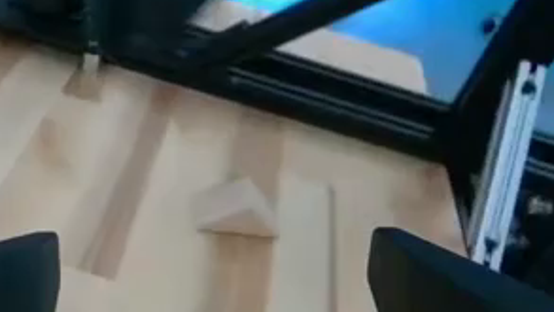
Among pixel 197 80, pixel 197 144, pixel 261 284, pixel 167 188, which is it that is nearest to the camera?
pixel 261 284

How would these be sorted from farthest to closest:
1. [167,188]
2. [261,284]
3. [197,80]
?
[197,80], [167,188], [261,284]

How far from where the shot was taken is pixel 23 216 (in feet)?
1.15

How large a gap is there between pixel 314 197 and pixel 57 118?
7.78 inches

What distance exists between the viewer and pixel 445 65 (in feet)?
8.76

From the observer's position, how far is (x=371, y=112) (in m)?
0.55

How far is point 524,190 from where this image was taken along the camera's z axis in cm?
56.0

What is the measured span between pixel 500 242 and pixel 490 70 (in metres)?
0.13

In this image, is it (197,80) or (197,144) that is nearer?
(197,144)

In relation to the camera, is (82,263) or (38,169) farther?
(38,169)

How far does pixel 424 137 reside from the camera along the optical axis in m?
0.55

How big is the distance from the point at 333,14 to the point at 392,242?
0.39 meters

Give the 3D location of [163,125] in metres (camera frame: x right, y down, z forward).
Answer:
(-0.088, -0.023, 0.466)

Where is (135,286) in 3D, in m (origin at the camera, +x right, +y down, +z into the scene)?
(-0.082, 0.075, 0.344)

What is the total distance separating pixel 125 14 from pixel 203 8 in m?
0.03

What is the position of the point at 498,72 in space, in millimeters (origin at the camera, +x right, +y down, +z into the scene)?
(164, -63, 504)

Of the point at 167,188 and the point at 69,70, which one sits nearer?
the point at 167,188

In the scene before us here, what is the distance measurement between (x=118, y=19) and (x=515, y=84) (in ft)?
1.20

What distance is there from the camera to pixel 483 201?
47.3 cm

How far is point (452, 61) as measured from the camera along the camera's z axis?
2.73m

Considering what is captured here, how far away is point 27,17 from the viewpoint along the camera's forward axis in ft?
1.56

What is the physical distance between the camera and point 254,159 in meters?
0.47

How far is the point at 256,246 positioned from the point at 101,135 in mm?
138
